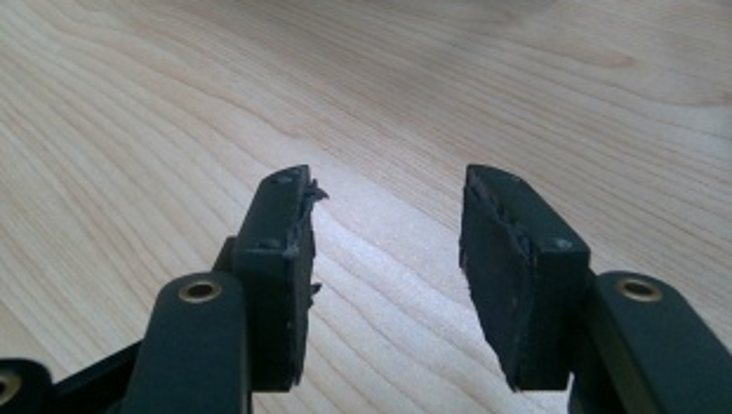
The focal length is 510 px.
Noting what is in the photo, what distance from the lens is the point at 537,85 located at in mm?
190

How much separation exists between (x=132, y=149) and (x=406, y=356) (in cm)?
14.2

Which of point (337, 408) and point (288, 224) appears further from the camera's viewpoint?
point (337, 408)

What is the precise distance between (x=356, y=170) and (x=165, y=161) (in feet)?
0.26

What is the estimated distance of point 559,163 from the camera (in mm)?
173

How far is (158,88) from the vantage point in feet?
0.74

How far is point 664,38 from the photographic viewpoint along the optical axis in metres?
0.19

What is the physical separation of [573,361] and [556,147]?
11.4cm

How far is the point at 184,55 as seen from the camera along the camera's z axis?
0.767 feet

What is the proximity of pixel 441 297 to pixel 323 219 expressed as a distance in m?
0.05

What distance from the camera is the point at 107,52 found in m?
0.25

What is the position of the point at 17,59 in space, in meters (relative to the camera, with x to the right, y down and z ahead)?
(-0.184, -0.077, 0.257)

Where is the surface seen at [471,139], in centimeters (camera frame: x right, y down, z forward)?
(3.8, -2.4, 18.4)

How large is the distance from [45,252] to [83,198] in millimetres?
25

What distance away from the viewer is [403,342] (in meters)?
0.15

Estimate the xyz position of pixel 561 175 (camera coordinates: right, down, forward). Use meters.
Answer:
(0.064, -0.011, 0.171)

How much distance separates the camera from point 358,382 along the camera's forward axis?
15.1 centimetres

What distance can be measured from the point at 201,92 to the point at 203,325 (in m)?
0.18

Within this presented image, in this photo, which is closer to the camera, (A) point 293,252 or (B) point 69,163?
(A) point 293,252

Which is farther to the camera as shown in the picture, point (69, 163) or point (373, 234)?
point (69, 163)

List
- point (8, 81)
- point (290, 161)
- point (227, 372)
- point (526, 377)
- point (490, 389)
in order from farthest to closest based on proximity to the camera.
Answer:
point (8, 81)
point (290, 161)
point (490, 389)
point (526, 377)
point (227, 372)

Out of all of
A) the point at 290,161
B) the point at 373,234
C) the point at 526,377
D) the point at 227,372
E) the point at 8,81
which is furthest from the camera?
the point at 8,81

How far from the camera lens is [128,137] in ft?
0.70
